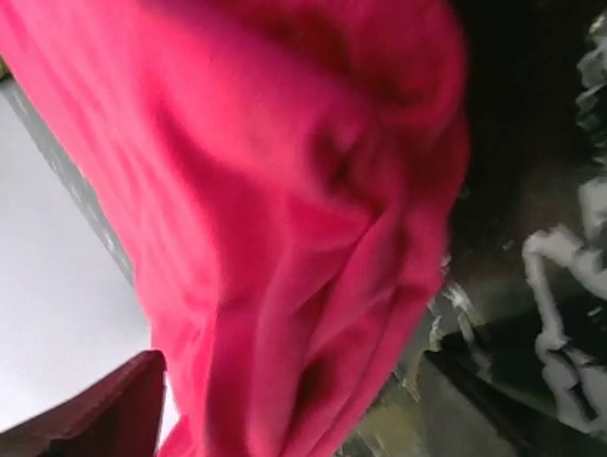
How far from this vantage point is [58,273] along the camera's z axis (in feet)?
2.503

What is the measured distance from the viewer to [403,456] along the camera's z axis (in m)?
0.217

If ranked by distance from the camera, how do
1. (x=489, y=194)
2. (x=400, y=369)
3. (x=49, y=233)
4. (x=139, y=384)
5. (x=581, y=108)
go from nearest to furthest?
(x=581, y=108), (x=489, y=194), (x=139, y=384), (x=400, y=369), (x=49, y=233)

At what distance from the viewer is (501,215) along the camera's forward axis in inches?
3.81

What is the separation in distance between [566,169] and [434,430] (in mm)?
74

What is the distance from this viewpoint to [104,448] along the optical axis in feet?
0.324

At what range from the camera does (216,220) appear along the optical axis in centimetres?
10.4

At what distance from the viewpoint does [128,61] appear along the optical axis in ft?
0.334

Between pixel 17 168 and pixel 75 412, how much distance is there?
2.310 feet

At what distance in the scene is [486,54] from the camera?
0.268ft

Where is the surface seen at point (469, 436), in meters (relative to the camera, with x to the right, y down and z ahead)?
(0.030, 0.037, 0.105)

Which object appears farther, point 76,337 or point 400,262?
point 76,337

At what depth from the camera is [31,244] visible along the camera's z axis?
744 mm

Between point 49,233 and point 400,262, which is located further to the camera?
point 49,233

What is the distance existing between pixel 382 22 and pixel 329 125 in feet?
0.050

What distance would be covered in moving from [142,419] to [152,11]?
8.0 centimetres

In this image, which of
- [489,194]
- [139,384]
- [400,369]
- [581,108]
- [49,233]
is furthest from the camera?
[49,233]

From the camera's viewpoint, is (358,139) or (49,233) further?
(49,233)

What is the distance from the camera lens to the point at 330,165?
87 millimetres

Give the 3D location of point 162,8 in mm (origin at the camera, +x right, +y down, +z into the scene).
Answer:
(-22, -33, 93)

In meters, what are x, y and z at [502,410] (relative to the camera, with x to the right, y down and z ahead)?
(0.035, 0.031, 0.101)

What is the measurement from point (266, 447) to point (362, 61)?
79 mm

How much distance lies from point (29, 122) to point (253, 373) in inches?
24.44
